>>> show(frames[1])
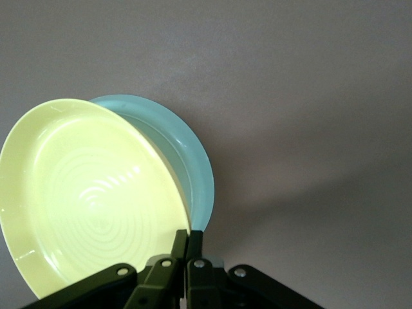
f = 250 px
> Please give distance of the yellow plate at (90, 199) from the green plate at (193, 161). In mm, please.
89
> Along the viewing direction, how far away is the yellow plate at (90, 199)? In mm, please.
187
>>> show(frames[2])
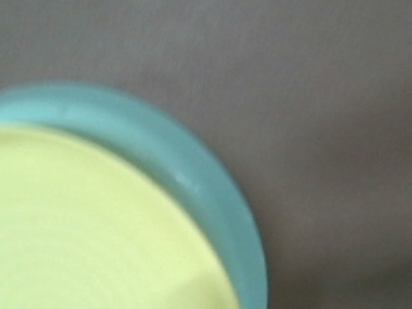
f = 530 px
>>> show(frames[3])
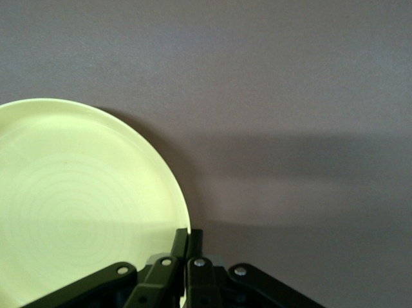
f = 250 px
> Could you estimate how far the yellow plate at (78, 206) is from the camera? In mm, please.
174
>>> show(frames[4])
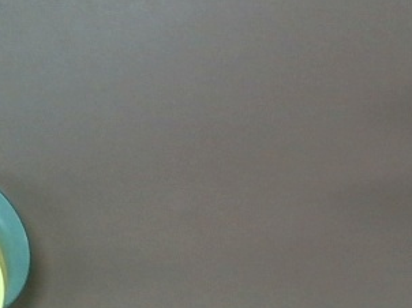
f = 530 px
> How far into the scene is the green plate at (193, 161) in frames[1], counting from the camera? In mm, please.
224
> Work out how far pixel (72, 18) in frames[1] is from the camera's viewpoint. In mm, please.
238
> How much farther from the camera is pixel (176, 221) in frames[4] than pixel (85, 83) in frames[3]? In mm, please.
373
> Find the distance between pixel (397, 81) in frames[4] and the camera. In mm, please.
452
